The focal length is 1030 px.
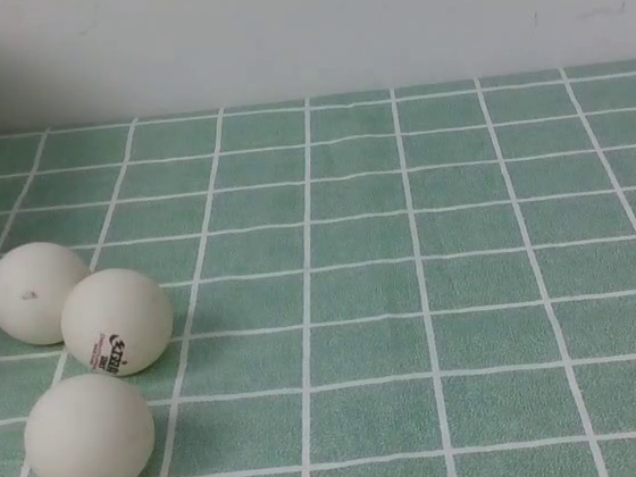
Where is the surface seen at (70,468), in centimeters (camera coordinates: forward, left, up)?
(31.9, 7.6, -7.1)

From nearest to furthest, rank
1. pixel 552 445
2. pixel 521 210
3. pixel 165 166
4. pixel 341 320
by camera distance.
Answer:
pixel 552 445, pixel 341 320, pixel 521 210, pixel 165 166

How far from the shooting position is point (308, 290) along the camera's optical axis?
0.43m

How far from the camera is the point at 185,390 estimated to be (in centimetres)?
38.3

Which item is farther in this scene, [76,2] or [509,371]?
[76,2]

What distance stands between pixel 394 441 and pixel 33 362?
152 mm

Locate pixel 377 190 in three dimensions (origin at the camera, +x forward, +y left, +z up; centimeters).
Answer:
(49.3, -2.9, 2.3)

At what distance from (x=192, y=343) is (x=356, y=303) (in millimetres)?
67

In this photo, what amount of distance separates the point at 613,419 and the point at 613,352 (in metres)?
0.04

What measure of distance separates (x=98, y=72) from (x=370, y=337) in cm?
26.6

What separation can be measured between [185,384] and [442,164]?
0.19 m

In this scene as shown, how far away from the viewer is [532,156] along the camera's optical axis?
50.5cm

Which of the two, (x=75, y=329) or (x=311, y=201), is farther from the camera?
(x=311, y=201)

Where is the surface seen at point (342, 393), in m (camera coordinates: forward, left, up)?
(0.370, -0.009, -0.056)

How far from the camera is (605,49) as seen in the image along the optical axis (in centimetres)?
58.5

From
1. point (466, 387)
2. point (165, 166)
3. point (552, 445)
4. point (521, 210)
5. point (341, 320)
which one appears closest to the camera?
point (552, 445)

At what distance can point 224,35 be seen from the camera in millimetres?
572

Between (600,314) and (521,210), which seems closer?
(600,314)

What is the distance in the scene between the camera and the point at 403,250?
17.58 inches

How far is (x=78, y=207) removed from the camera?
1.682 feet

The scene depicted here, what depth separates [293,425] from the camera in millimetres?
359

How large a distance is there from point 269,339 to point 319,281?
0.138 ft

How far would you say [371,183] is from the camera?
50.0 cm
